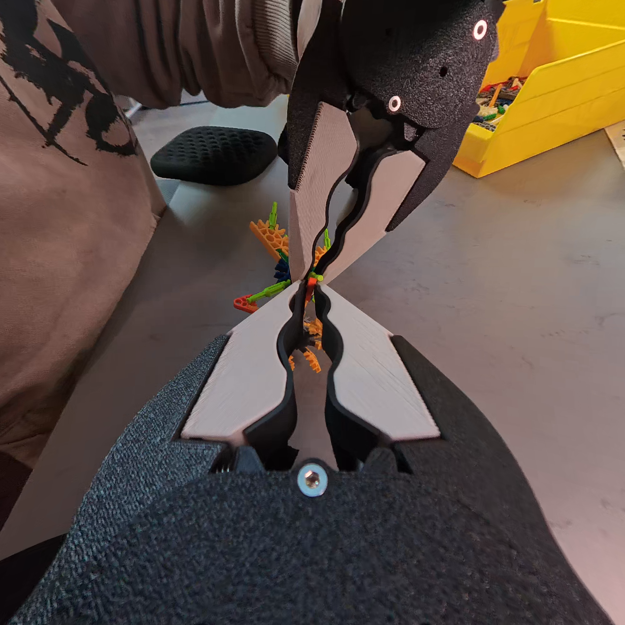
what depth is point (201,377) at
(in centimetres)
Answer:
Approximately 7.9 cm.
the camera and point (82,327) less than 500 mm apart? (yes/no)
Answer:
yes
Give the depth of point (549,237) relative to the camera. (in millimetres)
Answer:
Point (549,237) sits about 249 mm away.
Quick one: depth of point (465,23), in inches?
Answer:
Point (465,23) sits about 4.4 in away.
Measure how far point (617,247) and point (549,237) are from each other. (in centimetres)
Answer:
Straight line: 5.1 cm.
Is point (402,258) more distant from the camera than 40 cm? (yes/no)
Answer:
no
